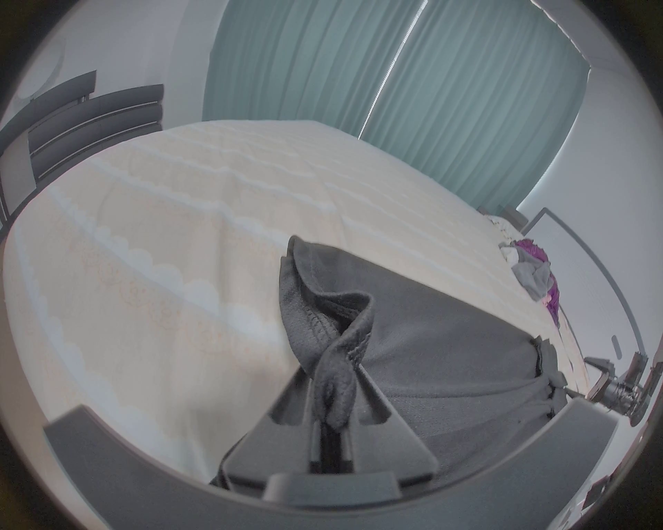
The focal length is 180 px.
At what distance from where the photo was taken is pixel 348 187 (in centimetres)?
27.9

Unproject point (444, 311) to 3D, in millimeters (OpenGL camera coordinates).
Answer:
(113, -47, -157)

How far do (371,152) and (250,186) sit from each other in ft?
2.408

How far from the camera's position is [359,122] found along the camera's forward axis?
3.839ft

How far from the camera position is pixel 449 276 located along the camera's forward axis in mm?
219

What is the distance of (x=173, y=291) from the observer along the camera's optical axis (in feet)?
0.276

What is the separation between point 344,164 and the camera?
14.65 inches

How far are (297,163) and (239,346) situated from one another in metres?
0.293

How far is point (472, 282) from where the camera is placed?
238 mm

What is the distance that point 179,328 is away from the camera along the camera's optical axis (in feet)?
0.244

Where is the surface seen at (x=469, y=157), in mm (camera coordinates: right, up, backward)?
(1157, 900, -1112)

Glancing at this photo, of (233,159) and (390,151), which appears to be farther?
(390,151)

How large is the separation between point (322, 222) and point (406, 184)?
1.448 feet

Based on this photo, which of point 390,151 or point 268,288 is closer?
point 268,288

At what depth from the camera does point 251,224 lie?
14.4 centimetres

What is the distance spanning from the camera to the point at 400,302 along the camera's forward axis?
0.144 meters

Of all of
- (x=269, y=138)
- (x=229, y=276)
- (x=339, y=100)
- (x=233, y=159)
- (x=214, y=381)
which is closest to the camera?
(x=214, y=381)

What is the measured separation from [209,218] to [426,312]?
0.206m

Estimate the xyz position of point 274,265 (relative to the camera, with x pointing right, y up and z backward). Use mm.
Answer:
(-41, 0, -127)

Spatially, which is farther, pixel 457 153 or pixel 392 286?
pixel 457 153

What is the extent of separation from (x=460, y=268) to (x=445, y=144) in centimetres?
147.9

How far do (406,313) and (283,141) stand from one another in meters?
0.428

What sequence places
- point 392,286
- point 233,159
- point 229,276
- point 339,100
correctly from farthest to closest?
point 339,100
point 233,159
point 392,286
point 229,276
